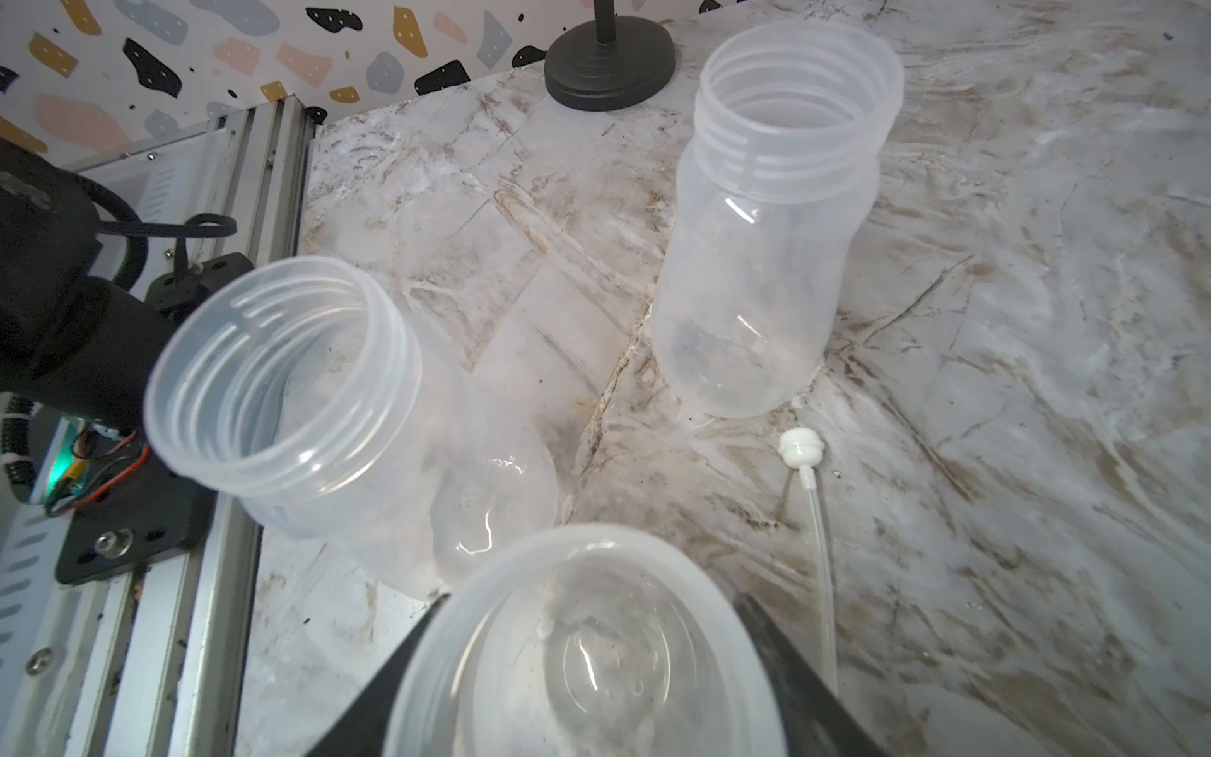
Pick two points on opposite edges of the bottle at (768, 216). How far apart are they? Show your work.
Physical span ~ 5.7 cm
Edge pixels: (676, 192), (850, 239)
Span in the image = sqrt((850 - 676)**2 + (239 - 192)**2) = 180 px
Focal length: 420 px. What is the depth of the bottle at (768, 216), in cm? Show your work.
Distance from the camera = focal length * physical span / span in the image = 420 * 5.7 / 180 = 13.3 cm
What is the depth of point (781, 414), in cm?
21.4
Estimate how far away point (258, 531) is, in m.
0.224
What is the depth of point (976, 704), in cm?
15.5
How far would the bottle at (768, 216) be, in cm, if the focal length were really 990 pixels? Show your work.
Distance from the camera = focal length * physical span / span in the image = 990 * 5.7 / 180 = 31.4 cm
